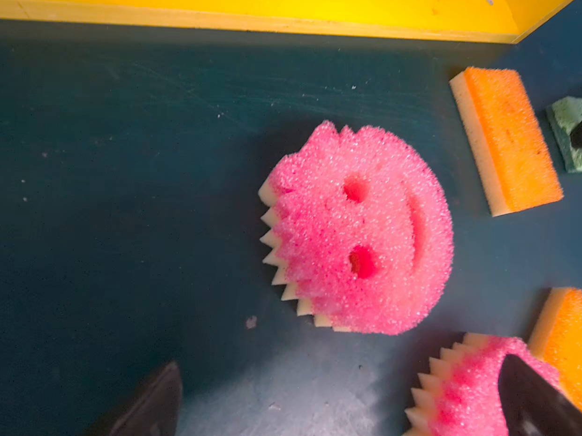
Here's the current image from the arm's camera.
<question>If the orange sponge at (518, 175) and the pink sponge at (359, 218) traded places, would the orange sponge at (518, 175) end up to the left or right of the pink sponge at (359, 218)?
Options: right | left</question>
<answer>left</answer>
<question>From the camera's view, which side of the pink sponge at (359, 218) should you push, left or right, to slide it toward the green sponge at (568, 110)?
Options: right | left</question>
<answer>left</answer>
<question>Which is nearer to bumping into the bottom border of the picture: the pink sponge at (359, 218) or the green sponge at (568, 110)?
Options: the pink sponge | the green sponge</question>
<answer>the pink sponge</answer>
